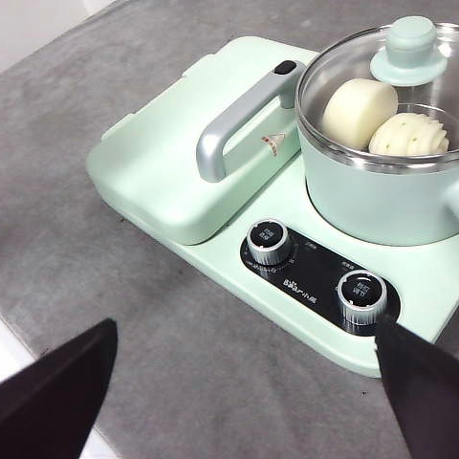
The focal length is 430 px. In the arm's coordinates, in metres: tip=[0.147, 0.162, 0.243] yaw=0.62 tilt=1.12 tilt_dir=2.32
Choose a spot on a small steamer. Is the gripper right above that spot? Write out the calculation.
Small steamer: pixel (392, 190)
Spot straight below the gripper: below the picture
Gap right in the picture ≈ 0.072 m
Gap up in the picture ≈ 0.146 m
Picture right, in the arm's axes = (cos(yaw), sin(yaw)) = (cos(0.62), sin(0.62)) = (0.814, 0.581)
Picture up, in the arm's axes = (-sin(yaw), cos(yaw)) = (-0.581, 0.814)
Move = gap right × picture right + gap up × picture up = 0.072 × (0.814, 0.581) + 0.146 × (-0.581, 0.814) = (-0.026, 0.161) m
Target = tip + move = (0.147, 0.162) + (-0.026, 0.161) = (0.121, 0.323) m
Length of the move = √((-0.026)² + 0.161²) = 0.163 m
Lined up (within 0.02 m)? 0.163 ≥ 0.02, so no
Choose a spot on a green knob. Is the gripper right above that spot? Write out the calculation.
Green knob: pixel (410, 43)
Spot straight below the gripper: below the picture
Gap right in the picture ≈ 0.095 m
Gap up in the picture ≈ 0.206 m
Picture right, in the arm's axes = (cos(yaw), sin(yaw)) = (cos(0.62), sin(0.62)) = (0.814, 0.581)
Picture up, in the arm's axes = (-sin(yaw), cos(yaw)) = (-0.581, 0.814)
Move = gap right × picture right + gap up × picture up = 0.095 × (0.814, 0.581) + 0.206 × (-0.581, 0.814) = (-0.042, 0.223) m
Target = tip + move = (0.147, 0.162) + (-0.042, 0.223) = (0.105, 0.385) m
Length of the move = √((-0.042)² + 0.223²) = 0.227 m
Lined up (within 0.02 m)? 0.227 ≥ 0.02, so no
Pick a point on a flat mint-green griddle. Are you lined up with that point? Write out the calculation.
Flat mint-green griddle: pixel (182, 162)
Spot straight below the gripper: below the picture
Gap right in the picture ≈ -0.089 m
Gap up in the picture ≈ 0.243 m
Picture right, in the arm's axes = (cos(yaw), sin(yaw)) = (cos(0.62), sin(0.62)) = (0.814, 0.581)
Picture up, in the arm's axes = (-sin(yaw), cos(yaw)) = (-0.581, 0.814)
Move = gap right × picture right + gap up × picture up = -0.089 × (0.814, 0.581) + 0.243 × (-0.581, 0.814) = (-0.214, 0.146) m
Target = tip + move = (0.147, 0.162) + (-0.214, 0.146) = (-0.067, 0.308) m
Length of the move = √((-0.214)² + 0.146²) = 0.259 m
Lined up (within 0.02 m)? 0.259 ≥ 0.02, so no
